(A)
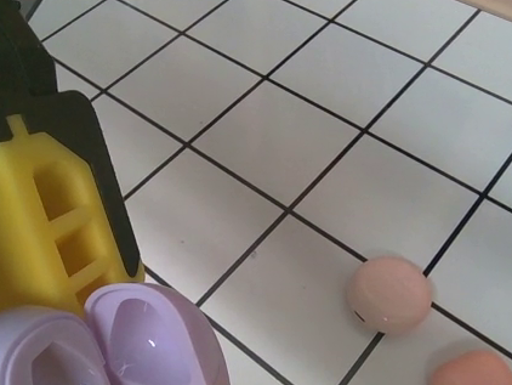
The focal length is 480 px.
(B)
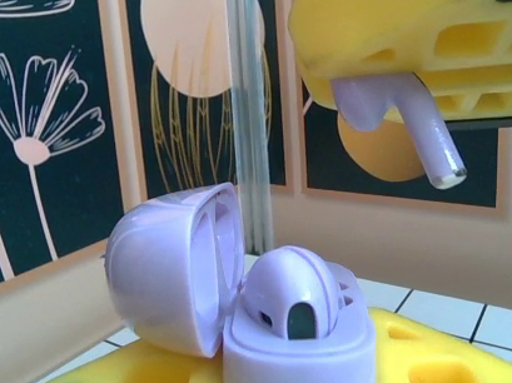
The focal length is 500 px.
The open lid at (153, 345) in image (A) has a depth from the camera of 9 cm.
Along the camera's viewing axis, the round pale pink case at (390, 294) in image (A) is 29 cm out.
